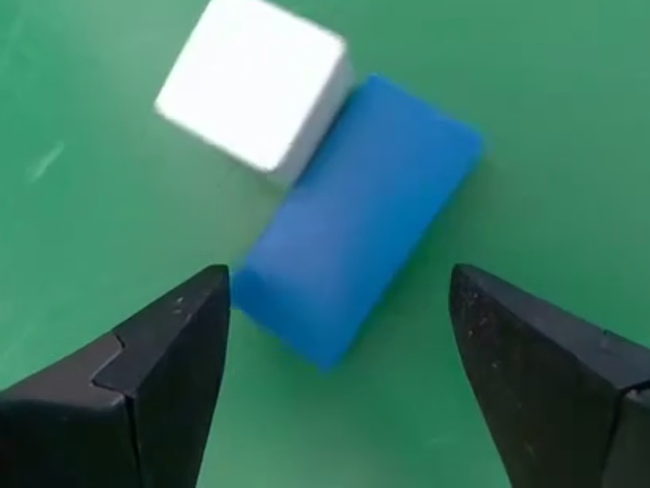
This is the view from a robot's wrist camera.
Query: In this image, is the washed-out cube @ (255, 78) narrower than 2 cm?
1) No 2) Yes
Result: 1
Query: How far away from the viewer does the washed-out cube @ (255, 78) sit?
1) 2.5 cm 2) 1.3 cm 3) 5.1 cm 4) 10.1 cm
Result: 4
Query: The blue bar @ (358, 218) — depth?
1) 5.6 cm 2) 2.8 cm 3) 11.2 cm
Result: 3
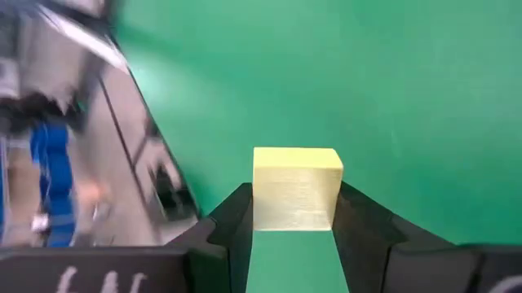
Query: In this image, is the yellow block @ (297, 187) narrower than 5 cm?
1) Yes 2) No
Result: 1
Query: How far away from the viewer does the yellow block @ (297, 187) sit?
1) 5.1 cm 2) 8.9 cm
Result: 2
